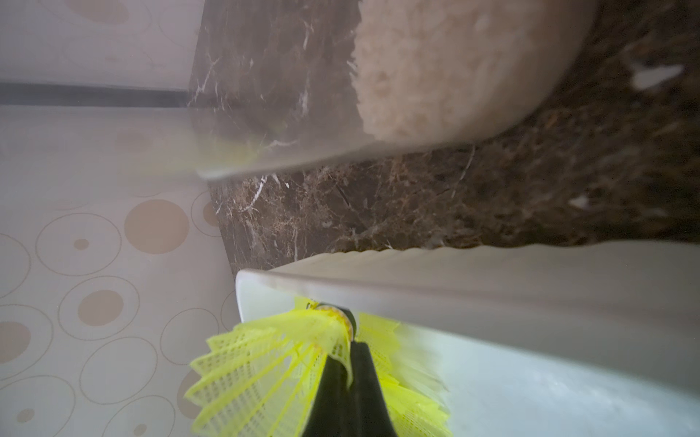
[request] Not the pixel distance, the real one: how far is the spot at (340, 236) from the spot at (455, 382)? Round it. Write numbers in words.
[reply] ten centimetres
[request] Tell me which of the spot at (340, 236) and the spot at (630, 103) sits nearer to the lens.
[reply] the spot at (630, 103)
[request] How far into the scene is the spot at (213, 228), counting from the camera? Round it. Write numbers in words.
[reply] fifty-six centimetres
